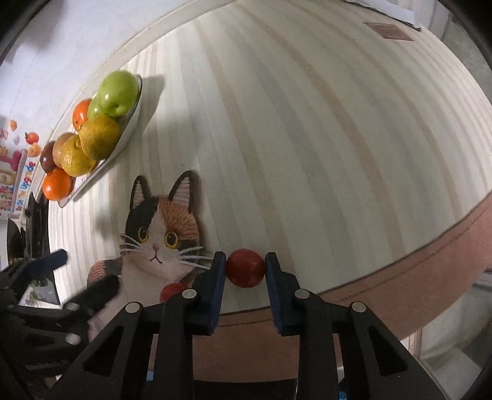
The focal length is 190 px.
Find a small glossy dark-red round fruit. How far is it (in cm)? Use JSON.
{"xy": [246, 268], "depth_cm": 11.5}
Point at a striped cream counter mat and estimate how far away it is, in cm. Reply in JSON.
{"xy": [307, 138], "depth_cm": 13.7}
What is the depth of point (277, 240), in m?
0.135
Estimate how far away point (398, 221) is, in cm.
10.8
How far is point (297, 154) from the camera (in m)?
0.138
